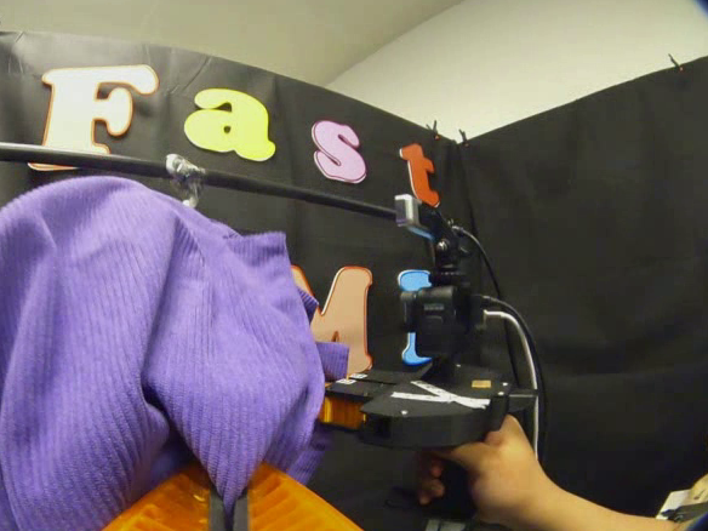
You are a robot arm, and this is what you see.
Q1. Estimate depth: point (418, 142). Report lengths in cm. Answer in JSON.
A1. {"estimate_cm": 132.4}

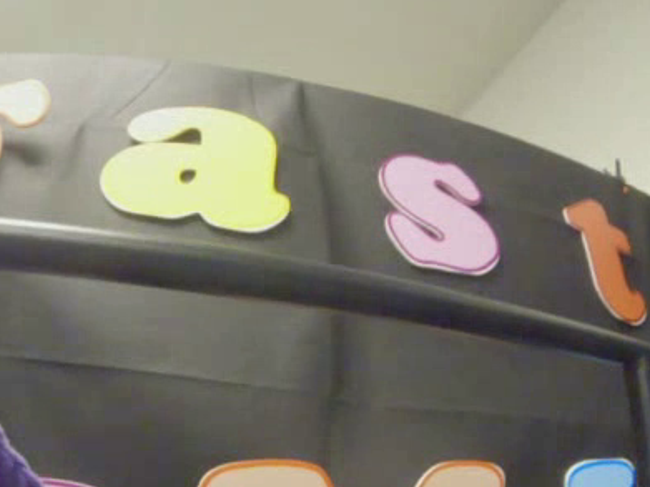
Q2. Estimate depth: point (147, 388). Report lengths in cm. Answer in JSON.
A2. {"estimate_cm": 44.4}

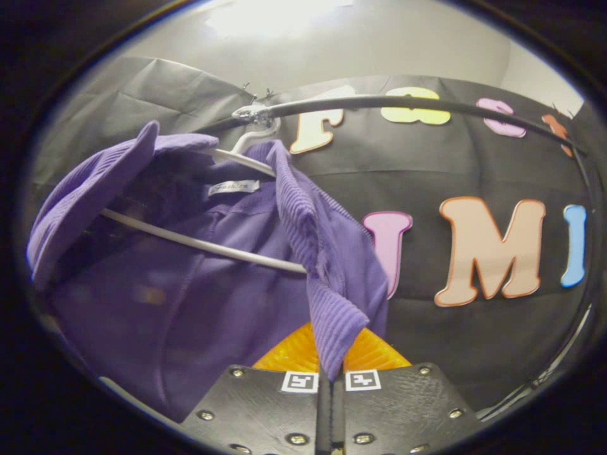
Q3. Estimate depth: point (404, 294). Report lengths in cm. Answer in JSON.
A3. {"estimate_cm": 40.8}

